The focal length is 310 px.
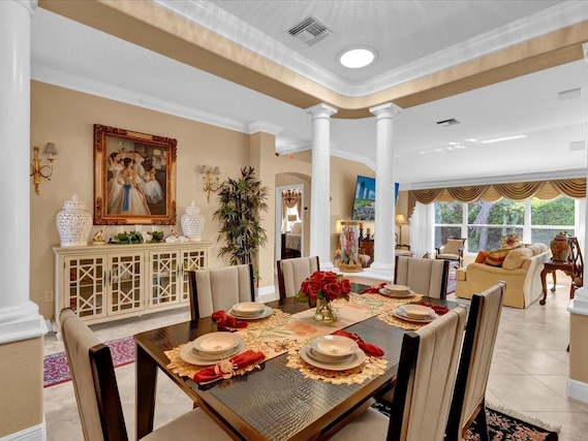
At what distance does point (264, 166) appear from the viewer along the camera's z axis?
4967 mm

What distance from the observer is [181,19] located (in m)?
2.18

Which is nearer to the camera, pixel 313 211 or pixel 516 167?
pixel 313 211

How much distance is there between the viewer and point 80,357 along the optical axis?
899 millimetres

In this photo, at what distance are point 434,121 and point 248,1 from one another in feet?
10.9

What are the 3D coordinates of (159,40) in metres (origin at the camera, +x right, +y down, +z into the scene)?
(-0.94, -1.27, 2.21)

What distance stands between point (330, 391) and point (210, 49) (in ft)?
7.82

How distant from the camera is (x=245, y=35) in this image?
2.50 meters

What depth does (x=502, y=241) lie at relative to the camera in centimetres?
790

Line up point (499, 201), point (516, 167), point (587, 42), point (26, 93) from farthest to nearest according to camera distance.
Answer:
1. point (499, 201)
2. point (516, 167)
3. point (587, 42)
4. point (26, 93)

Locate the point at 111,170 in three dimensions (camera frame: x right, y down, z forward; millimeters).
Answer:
(-2177, -592, 3757)

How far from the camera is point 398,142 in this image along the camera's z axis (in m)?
5.70

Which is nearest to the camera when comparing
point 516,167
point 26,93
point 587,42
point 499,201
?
point 26,93

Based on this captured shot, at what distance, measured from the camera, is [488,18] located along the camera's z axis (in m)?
2.26

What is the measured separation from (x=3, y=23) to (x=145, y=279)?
2.65m

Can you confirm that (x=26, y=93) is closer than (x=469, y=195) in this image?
Yes

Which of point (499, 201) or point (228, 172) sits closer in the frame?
point (228, 172)

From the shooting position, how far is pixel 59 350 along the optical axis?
9.66 feet

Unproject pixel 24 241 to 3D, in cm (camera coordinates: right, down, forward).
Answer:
(-150, 12, 177)

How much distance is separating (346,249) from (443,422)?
225 inches

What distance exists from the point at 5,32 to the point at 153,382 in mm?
1972

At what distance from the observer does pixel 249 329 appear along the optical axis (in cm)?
156

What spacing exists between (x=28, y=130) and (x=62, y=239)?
1.87 meters
